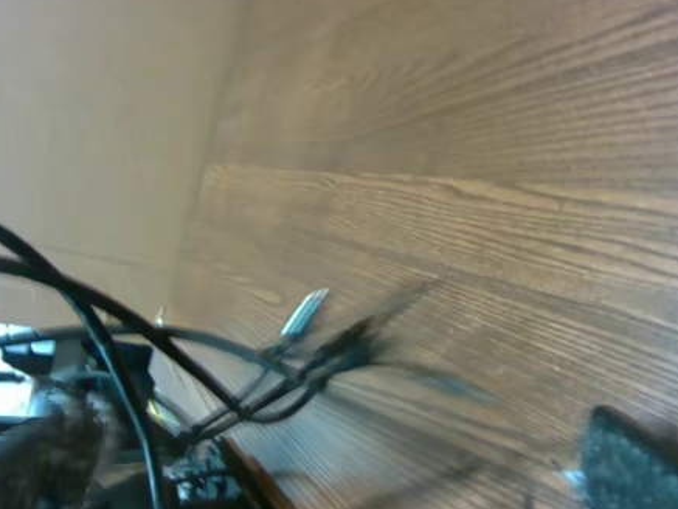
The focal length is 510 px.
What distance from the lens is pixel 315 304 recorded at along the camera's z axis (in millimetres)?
558

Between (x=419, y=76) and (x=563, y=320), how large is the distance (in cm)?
28.7

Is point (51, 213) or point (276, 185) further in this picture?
point (51, 213)

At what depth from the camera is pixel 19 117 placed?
2.791 ft

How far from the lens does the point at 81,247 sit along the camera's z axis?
931 mm

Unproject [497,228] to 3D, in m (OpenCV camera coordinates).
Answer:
(0.118, -0.019, 0.374)

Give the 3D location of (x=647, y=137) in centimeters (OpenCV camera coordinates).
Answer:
(18.6, -7.1, 29.6)

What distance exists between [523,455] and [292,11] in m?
0.74

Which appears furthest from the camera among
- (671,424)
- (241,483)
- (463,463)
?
(241,483)

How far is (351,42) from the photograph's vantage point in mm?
622

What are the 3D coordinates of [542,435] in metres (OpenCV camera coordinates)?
(0.126, 0.112, 0.311)

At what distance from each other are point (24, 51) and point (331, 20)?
53.7 cm

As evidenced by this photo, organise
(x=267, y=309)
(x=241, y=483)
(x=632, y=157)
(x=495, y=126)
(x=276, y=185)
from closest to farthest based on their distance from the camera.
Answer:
(x=632, y=157), (x=495, y=126), (x=241, y=483), (x=267, y=309), (x=276, y=185)

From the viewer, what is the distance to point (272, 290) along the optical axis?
2.128 feet

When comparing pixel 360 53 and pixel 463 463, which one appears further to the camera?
pixel 360 53

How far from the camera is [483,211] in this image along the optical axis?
38.9 centimetres

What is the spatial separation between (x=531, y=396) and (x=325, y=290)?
270 mm

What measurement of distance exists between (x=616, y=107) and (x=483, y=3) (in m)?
0.19

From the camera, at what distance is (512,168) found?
0.38 m

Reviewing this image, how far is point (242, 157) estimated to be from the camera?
0.84 meters

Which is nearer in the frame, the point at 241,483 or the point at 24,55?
the point at 241,483

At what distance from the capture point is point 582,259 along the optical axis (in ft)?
1.03

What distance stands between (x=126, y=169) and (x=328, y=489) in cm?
72.4
